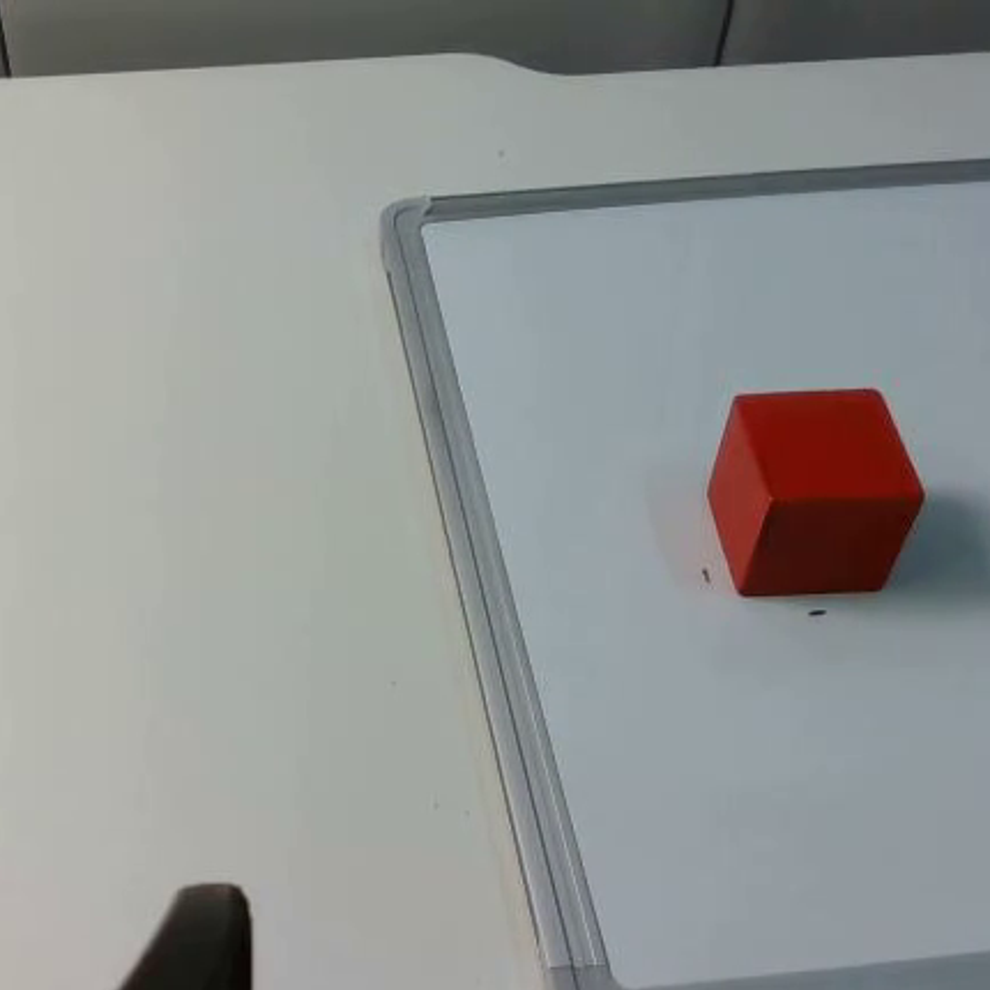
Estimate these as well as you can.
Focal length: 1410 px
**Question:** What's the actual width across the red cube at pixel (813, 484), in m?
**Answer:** I'd put it at 0.071 meters.

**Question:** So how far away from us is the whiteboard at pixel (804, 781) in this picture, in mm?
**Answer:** I'd estimate 438 millimeters.

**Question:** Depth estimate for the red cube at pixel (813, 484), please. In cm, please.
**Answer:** I'd say 44.6 centimeters.

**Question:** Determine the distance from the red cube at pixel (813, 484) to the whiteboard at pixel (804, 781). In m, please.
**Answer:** Straight line: 0.093 meters.

